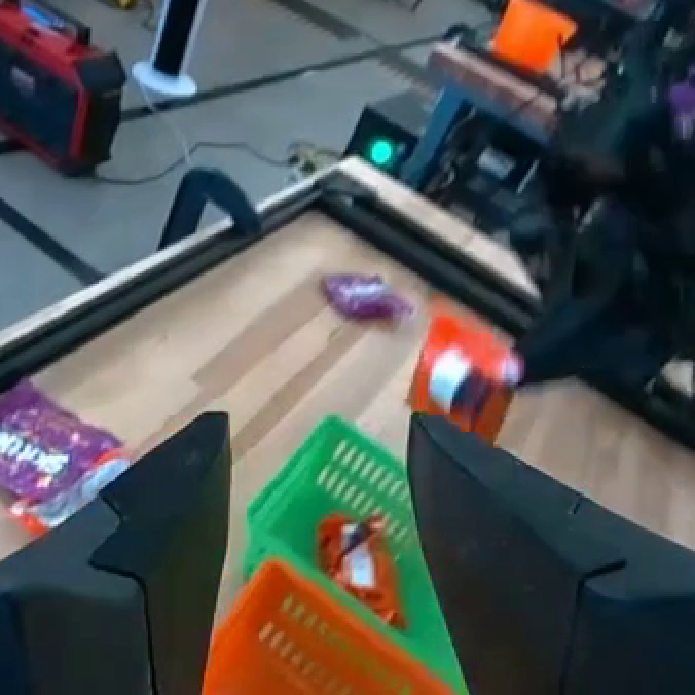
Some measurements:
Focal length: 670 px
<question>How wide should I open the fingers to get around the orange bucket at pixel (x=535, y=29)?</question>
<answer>18.0 centimetres</answer>
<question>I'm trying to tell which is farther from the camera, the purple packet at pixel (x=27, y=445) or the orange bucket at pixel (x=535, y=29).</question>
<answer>The orange bucket</answer>
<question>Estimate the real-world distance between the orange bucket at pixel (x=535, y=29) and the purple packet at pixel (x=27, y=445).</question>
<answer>179.3 centimetres</answer>
